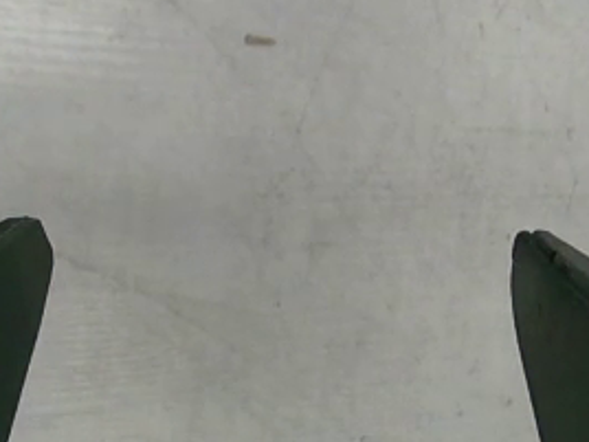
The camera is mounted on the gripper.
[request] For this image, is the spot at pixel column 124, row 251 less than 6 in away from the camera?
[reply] no
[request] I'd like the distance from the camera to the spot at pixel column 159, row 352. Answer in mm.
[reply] That's 336 mm.
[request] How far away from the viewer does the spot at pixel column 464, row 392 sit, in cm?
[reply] Maybe 38.3 cm.
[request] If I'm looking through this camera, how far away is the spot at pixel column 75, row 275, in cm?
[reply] About 32.1 cm.
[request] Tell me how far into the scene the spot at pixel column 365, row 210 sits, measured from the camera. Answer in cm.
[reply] The spot at pixel column 365, row 210 sits about 35.3 cm away.
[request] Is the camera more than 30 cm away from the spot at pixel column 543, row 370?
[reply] no
